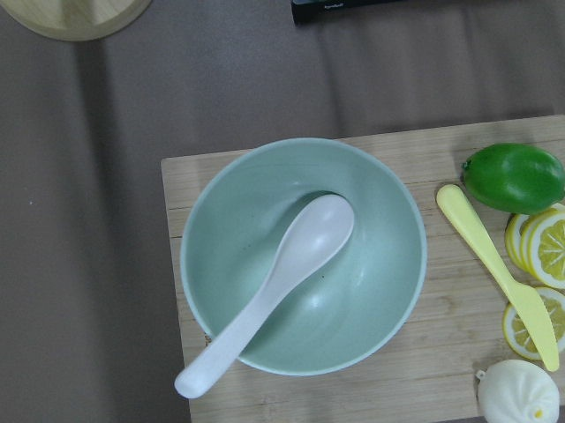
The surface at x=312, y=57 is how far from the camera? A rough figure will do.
Approx. 13 in.
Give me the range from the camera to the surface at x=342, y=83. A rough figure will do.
Approx. 13 in.
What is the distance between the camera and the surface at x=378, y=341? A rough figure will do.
Approx. 9 in.
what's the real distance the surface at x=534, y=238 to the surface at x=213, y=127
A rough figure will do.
Approx. 11 in.
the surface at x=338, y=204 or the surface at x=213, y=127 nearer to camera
The surface at x=338, y=204.
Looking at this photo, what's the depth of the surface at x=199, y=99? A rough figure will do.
Approx. 13 in.
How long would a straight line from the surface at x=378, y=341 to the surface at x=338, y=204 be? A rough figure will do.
Approx. 3 in.
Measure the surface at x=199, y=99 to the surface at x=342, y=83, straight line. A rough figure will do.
Approx. 5 in.
